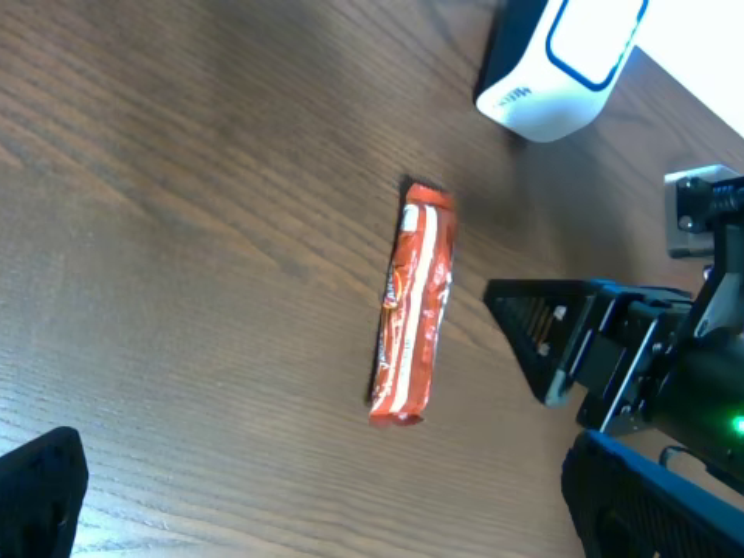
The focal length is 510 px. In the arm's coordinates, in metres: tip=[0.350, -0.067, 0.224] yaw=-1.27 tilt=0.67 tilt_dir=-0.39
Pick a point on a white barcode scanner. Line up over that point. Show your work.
White barcode scanner: at (563, 39)
Where the gripper would land: (146, 350)
Offset right in the picture ≈ 0.265 m
Offset up in the picture ≈ 0.216 m
Picture right, in the arm's axes = (cos(yaw), sin(yaw)) = (cos(-1.27), sin(-1.27)) = (0.296, -0.955)
Picture up, in the arm's axes = (-sin(yaw), cos(yaw)) = (0.955, 0.296)
Move = offset right × picture right + offset up × picture up = 0.265 × (0.296, -0.955) + 0.216 × (0.955, 0.296) = (0.285, -0.189) m
New position = tip + move = (0.350, -0.067) + (0.285, -0.189) = (0.635, -0.256) m
Distance to move = √(0.285² + (-0.189)²) = 0.342 m
Lined up already (within 0.02 m)? 0.342 ≥ 0.02, so no
